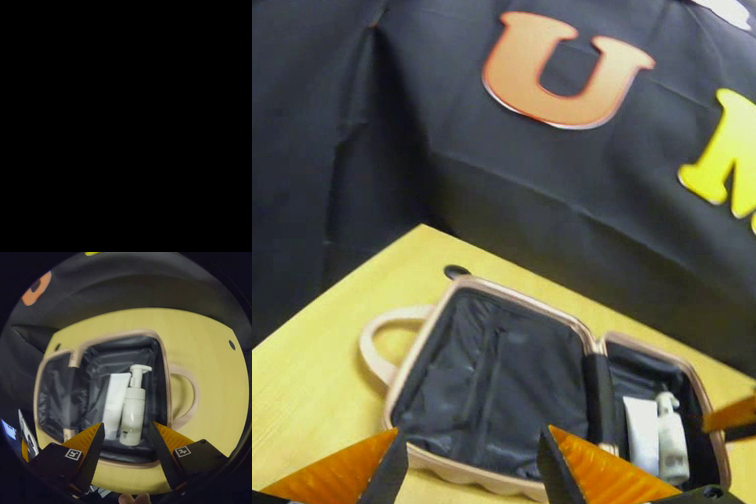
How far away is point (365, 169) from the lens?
612 millimetres

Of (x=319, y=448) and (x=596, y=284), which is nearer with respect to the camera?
(x=319, y=448)

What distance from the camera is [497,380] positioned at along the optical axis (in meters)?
0.307

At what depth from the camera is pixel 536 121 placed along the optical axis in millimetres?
545

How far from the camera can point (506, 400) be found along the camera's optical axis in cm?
28.9

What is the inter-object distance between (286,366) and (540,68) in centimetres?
63.7

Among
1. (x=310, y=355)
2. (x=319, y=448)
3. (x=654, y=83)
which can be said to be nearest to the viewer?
(x=319, y=448)

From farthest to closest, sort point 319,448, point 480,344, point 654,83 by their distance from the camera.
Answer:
point 654,83 → point 480,344 → point 319,448

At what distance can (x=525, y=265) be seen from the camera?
25.78 inches

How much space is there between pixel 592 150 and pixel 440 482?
0.592 meters

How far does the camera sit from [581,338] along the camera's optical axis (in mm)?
421

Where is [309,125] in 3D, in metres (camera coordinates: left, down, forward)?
(0.347, -0.284, 0.476)

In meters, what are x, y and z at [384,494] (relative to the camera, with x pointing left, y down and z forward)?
(0.042, 0.096, 0.077)

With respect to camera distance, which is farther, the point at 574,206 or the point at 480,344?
the point at 574,206

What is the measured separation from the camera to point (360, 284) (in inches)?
15.71

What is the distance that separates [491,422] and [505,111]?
556 mm

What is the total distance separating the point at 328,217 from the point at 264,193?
0.592 feet

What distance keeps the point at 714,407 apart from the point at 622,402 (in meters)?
0.301

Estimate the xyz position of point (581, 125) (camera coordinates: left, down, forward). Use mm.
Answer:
(-141, -264, 533)

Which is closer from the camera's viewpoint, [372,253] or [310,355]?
[310,355]

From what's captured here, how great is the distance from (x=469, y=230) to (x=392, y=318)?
0.337 m

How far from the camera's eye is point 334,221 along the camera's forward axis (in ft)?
2.127

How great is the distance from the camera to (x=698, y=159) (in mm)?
505
